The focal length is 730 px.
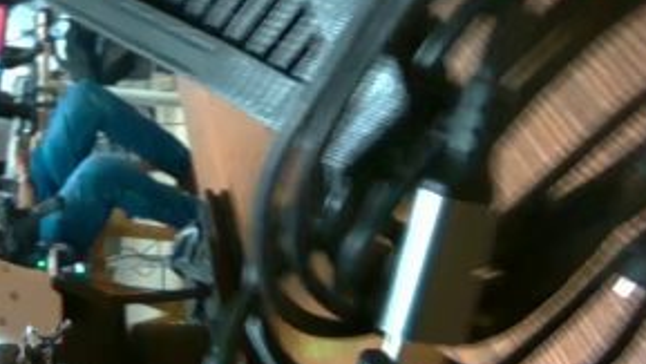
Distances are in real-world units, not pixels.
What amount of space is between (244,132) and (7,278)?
23.9 centimetres

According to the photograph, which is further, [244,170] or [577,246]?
[244,170]

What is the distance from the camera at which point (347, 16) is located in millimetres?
108

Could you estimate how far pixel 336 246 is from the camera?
0.117m

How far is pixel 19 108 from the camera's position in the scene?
2.481 meters

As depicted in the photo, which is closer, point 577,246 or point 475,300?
point 475,300

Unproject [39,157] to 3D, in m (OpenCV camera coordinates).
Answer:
(-0.878, -0.073, 2.137)

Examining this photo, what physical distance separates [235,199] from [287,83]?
1.572 ft

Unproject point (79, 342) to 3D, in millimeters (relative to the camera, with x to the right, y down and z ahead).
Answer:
(-146, 96, 424)

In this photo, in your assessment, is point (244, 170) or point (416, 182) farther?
point (244, 170)

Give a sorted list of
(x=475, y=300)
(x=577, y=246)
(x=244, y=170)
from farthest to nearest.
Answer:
1. (x=244, y=170)
2. (x=577, y=246)
3. (x=475, y=300)

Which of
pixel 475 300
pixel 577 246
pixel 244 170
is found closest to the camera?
pixel 475 300

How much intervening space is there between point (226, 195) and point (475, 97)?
517 mm

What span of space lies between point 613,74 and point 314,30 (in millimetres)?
177

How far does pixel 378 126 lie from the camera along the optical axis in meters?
0.110

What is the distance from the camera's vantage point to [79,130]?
213.0cm

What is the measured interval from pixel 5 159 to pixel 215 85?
256.7 cm

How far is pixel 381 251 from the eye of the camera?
0.115 metres

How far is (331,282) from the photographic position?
0.120m

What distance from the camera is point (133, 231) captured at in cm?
203.1

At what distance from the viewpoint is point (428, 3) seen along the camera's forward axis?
0.343ft

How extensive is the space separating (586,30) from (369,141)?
3.3 centimetres

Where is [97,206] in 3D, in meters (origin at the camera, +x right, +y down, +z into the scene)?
(-0.624, 0.069, 1.942)
